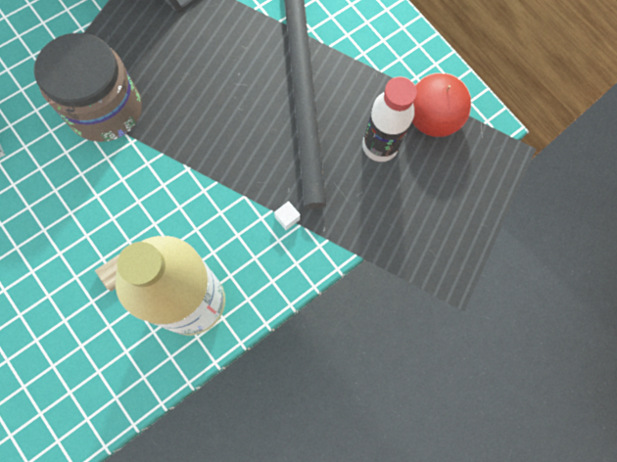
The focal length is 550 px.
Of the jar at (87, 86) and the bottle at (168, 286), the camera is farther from the jar.
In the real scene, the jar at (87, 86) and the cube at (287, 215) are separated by 23.5cm, point to point.
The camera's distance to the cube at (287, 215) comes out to 59.4cm.
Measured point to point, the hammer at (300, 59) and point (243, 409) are 92.7cm apart.
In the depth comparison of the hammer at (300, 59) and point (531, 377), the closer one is the hammer at (300, 59).
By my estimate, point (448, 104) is 58.5cm from the camera.
